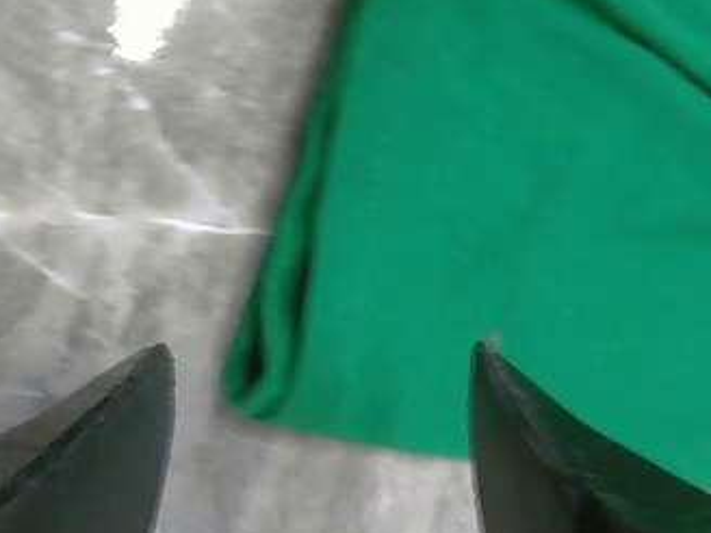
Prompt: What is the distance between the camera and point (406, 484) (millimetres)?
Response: about 208 millimetres

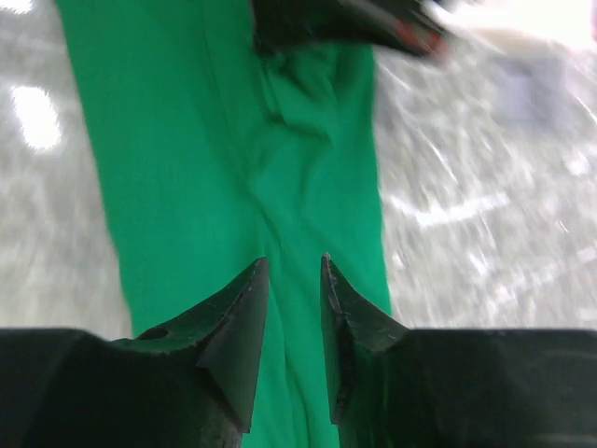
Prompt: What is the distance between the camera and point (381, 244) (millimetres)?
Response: about 301 millimetres

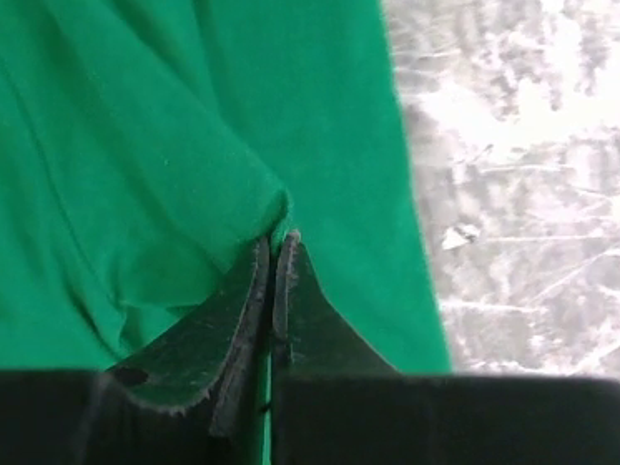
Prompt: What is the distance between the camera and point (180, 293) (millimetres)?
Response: about 191 millimetres

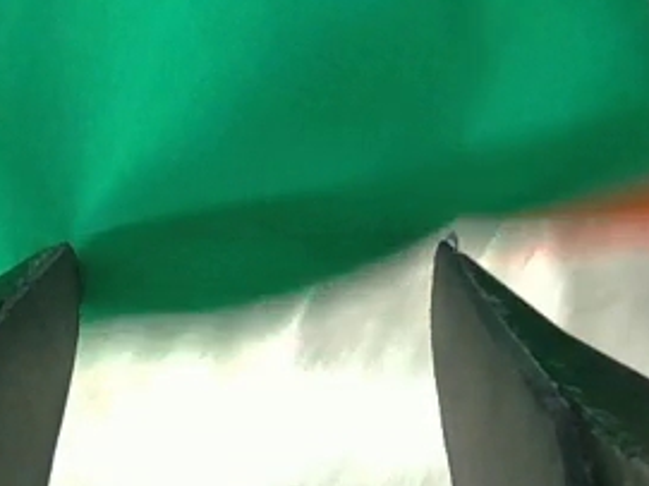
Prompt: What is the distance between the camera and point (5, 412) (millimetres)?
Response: about 113 millimetres

